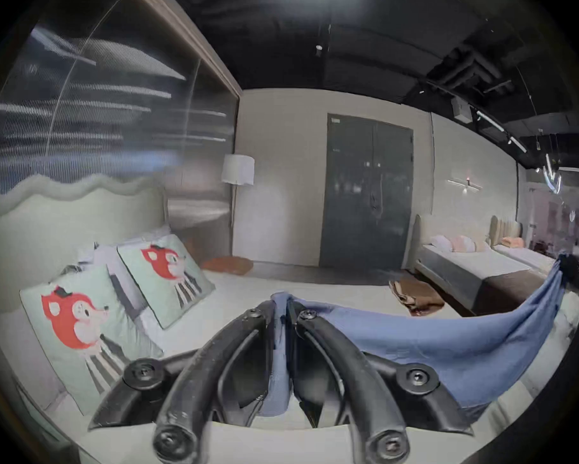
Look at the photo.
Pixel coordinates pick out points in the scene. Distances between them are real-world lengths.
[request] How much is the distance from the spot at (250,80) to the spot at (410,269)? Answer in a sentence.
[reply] The estimated distance from the spot at (410,269) to the spot at (250,80) is 13.5 feet.
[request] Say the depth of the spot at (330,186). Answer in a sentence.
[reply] The camera sees the spot at (330,186) at a depth of 8.3 feet.
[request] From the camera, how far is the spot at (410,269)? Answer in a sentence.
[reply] The spot at (410,269) appears at a camera distance of 8.3 feet.
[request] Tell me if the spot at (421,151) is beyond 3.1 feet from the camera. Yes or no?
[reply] Yes
